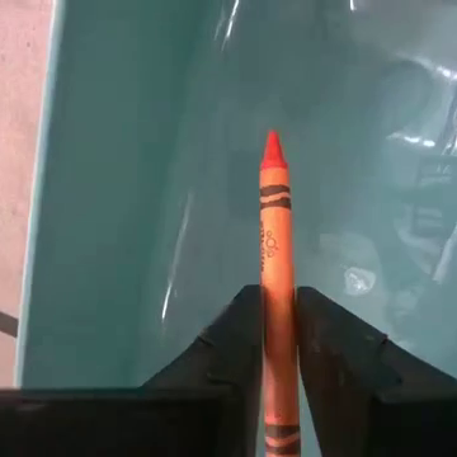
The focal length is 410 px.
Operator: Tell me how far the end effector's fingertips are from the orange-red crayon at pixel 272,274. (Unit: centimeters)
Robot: Approximately 1.0 centimeters.
